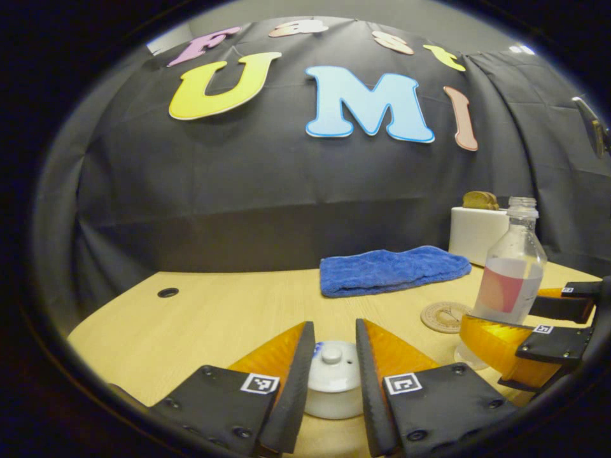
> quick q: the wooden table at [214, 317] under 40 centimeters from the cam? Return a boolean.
true
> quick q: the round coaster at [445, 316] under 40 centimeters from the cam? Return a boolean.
true
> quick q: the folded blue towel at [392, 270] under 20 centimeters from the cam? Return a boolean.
false
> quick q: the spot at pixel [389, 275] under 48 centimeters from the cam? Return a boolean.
true
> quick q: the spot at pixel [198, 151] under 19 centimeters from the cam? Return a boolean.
false
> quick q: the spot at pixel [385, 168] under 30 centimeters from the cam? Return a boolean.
false
